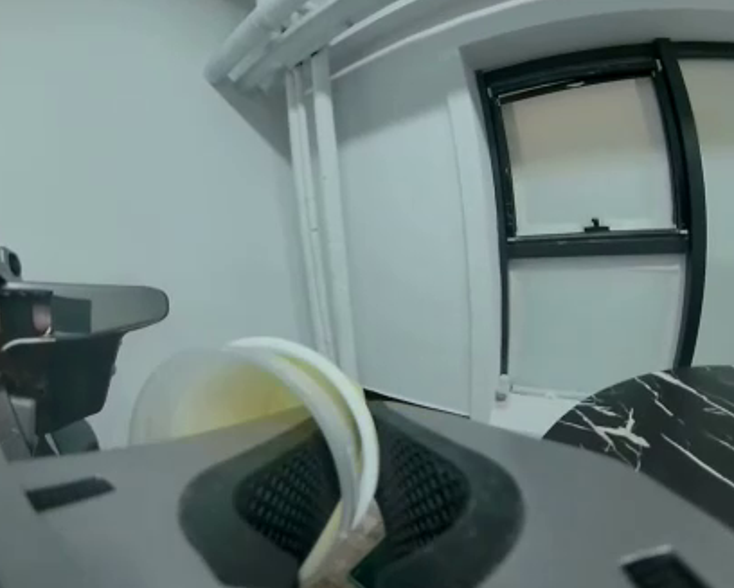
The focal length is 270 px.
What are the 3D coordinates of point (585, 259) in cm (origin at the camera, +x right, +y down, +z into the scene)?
(101.4, -14.0, 107.2)

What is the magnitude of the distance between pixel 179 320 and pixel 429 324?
3.847ft

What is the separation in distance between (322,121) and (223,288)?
950 millimetres

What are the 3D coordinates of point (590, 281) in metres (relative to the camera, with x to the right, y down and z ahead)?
(1.048, -0.040, 1.080)

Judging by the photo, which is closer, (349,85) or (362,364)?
(349,85)

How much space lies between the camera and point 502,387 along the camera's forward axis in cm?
125.7

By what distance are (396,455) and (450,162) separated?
117.9cm

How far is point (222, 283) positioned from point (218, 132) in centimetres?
80.1

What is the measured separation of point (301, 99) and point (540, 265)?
1.45 m

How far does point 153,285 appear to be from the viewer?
101.2 cm

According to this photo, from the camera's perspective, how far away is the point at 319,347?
144.6 cm

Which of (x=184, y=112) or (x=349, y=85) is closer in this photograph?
(x=184, y=112)

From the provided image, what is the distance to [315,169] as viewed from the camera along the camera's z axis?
1.24 metres

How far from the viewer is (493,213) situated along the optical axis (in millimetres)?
1101

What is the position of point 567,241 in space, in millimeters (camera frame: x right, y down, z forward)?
(919, -223, 1080)

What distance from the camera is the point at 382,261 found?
53.38 inches

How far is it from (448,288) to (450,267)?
0.10 metres

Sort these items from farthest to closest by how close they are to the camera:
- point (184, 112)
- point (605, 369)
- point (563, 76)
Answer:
point (605, 369), point (184, 112), point (563, 76)

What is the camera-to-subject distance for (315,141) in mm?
1216

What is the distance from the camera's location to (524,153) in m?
1.12

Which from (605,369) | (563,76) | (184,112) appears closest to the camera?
(563,76)

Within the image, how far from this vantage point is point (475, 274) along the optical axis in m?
1.10

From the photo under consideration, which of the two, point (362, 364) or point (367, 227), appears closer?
point (367, 227)
